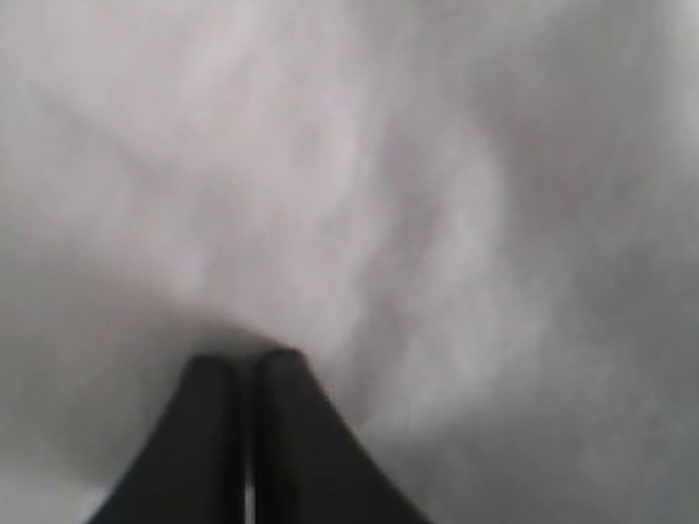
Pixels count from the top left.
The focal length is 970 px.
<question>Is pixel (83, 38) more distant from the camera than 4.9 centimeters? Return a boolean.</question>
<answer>True</answer>
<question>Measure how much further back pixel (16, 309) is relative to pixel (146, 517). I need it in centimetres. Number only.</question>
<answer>4</answer>
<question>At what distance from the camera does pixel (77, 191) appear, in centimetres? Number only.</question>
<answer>12</answer>
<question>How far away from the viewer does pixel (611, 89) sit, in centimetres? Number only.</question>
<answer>12</answer>
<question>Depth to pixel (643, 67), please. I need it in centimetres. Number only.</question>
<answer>11</answer>
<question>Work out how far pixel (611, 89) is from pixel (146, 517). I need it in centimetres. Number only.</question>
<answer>7</answer>
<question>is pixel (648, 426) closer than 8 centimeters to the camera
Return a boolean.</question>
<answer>False</answer>
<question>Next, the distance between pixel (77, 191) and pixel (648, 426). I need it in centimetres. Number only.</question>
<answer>7</answer>
